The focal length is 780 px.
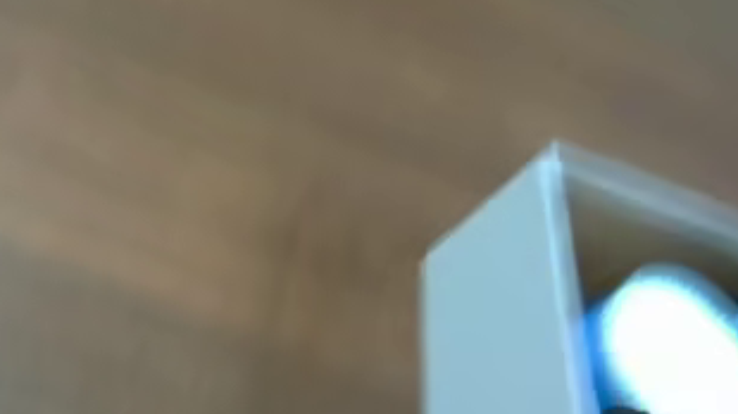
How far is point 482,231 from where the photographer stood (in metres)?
0.391

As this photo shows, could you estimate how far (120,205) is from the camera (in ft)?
1.172

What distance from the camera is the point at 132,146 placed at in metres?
0.378

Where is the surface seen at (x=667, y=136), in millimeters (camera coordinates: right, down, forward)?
(217, -53, 620)

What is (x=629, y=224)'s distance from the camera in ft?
1.305

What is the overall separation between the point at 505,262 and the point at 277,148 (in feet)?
0.455

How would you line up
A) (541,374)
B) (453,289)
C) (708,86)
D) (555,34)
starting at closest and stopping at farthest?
(541,374) → (453,289) → (555,34) → (708,86)

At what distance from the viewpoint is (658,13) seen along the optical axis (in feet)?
2.190

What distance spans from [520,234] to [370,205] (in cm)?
10.1

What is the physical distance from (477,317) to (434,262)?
59 millimetres

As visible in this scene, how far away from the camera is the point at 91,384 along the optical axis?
30.7 cm

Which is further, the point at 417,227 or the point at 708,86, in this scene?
the point at 708,86

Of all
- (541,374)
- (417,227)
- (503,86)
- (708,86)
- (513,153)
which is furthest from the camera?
(708,86)

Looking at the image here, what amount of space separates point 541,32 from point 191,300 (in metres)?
0.387

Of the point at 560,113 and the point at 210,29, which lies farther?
the point at 560,113

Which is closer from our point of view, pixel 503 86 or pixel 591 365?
pixel 591 365

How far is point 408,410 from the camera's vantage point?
1.238 feet

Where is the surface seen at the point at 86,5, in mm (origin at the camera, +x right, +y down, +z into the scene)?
(-159, -114, 413)

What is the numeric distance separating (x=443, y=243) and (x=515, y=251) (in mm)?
67

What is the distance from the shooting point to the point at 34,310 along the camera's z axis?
31.0 centimetres

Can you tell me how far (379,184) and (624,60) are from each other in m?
0.303

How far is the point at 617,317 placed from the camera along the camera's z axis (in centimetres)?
36.3

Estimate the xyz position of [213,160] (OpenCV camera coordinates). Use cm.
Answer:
(-8.2, -2.4, 39.9)
